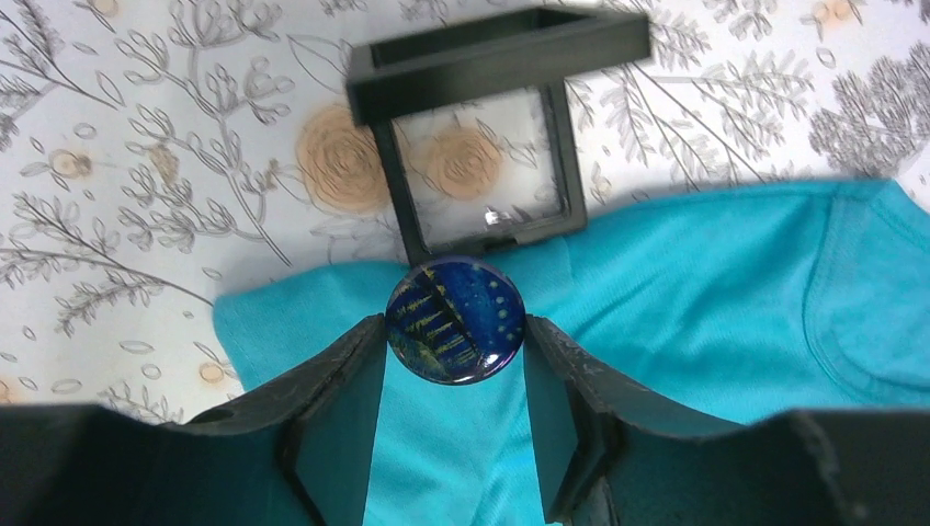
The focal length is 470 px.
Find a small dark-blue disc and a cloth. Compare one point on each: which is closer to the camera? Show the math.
Small dark-blue disc: pixel (456, 312), depth ≈ 13.9 cm
Cloth: pixel (744, 293), depth ≈ 20.0 cm
Compare the depths: 13.9 < 20.0
Closer to the camera: small dark-blue disc
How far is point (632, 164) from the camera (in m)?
0.18
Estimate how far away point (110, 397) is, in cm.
18.5
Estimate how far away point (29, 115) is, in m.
0.15
